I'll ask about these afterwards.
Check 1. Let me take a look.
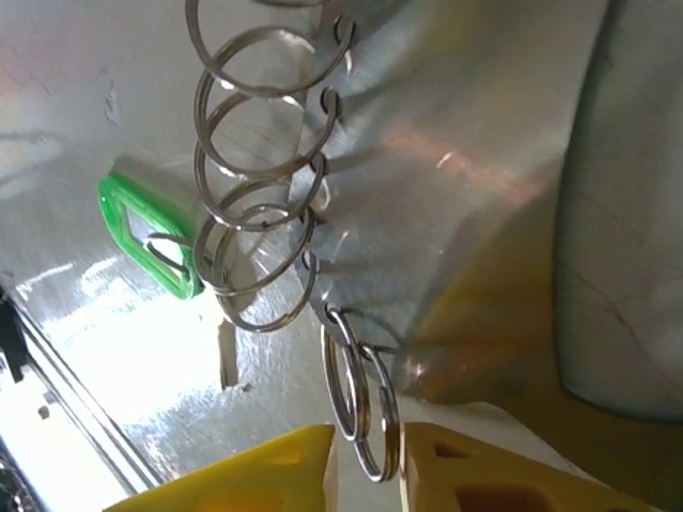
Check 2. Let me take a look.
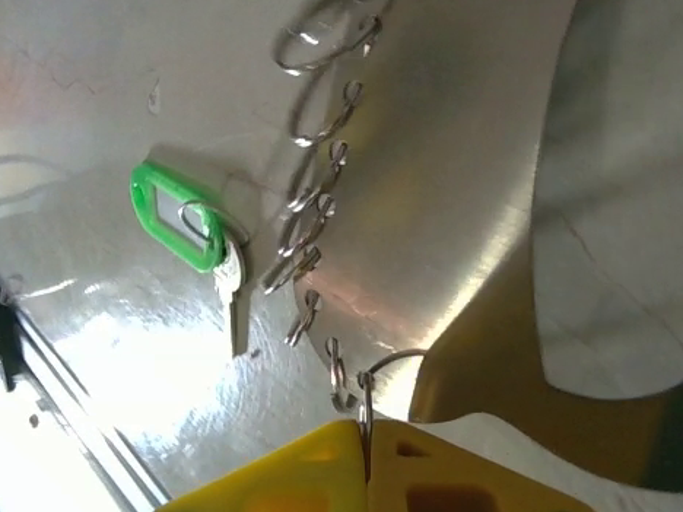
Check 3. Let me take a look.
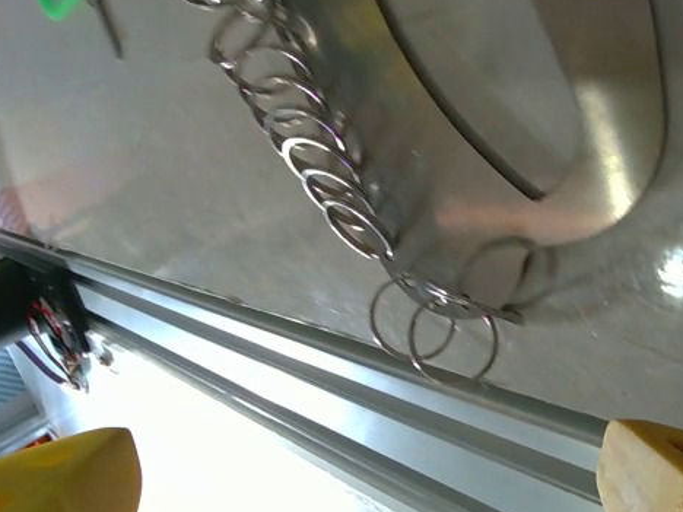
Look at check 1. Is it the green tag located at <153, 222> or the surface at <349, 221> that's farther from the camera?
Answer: The green tag located at <153, 222>.
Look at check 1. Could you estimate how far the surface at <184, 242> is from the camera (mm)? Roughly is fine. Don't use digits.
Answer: One hundred thirty-one millimetres.
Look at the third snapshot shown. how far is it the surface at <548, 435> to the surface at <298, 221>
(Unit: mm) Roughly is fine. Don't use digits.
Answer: Ninety-two millimetres.
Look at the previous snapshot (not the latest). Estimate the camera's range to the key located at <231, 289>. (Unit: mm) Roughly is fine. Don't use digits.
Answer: One hundred fifty-seven millimetres.
